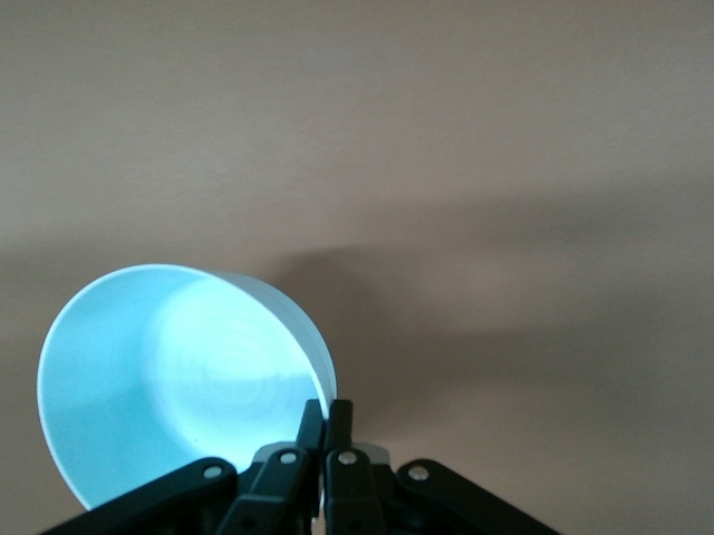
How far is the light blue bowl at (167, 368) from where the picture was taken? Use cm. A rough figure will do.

Somewhere near 20 cm.

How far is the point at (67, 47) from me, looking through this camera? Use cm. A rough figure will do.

24 cm.

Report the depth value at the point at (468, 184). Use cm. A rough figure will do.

About 23 cm from the camera.

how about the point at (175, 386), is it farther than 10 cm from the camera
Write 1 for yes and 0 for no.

1

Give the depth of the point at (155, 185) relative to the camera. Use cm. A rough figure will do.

Maybe 25 cm.

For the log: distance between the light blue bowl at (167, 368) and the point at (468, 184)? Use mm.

Looks like 174 mm.

